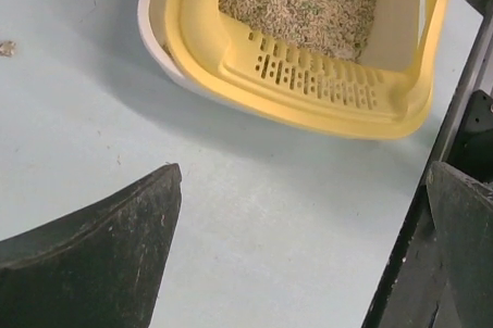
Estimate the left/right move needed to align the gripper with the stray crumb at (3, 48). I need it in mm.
Left: 256 millimetres.
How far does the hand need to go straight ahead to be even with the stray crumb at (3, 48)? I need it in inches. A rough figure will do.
7 inches.
